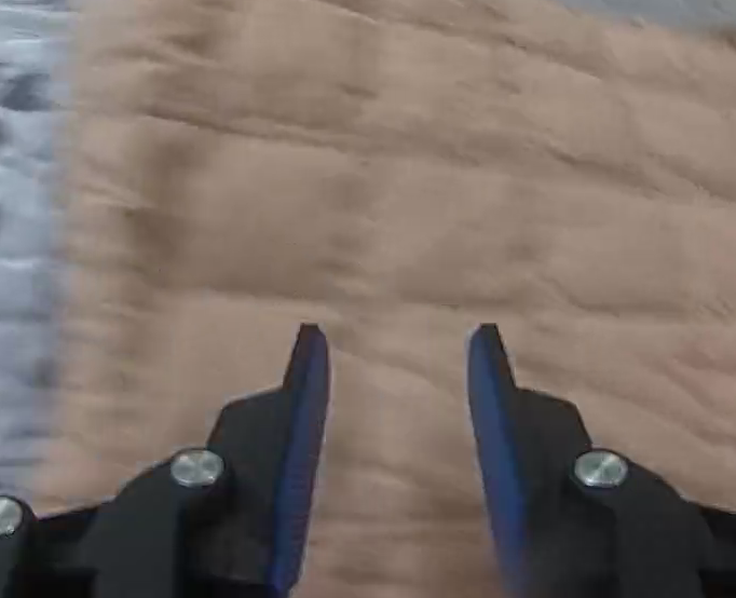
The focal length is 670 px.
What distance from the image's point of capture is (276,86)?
0.22m

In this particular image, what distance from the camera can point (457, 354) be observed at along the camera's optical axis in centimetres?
19.8

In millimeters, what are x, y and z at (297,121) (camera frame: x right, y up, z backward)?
(-24, 60, -217)

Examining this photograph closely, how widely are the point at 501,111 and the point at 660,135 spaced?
7.9 centimetres

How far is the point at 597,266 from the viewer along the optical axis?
224 mm

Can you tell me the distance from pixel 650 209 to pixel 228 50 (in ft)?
0.56

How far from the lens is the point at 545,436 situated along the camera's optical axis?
0.09 m

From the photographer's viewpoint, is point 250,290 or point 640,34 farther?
point 640,34

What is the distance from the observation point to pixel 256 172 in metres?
0.20

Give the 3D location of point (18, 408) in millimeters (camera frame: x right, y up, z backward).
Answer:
(-112, -39, -190)

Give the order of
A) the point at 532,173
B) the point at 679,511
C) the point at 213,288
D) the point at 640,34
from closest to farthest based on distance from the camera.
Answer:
the point at 679,511
the point at 213,288
the point at 532,173
the point at 640,34

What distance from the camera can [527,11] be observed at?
0.28m

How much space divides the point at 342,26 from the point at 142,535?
0.715 ft

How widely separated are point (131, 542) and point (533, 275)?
0.564ft

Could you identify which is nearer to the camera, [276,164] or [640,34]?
[276,164]

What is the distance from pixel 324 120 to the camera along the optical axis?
0.22 m

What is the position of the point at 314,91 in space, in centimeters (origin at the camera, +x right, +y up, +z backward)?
(-1.9, 7.3, -22.6)

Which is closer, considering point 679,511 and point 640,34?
point 679,511

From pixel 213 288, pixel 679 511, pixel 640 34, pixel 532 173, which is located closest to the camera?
pixel 679 511

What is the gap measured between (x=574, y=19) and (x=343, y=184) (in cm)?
16.0

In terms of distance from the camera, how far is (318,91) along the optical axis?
226 millimetres

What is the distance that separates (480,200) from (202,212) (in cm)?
9.5

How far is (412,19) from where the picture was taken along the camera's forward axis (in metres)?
0.26
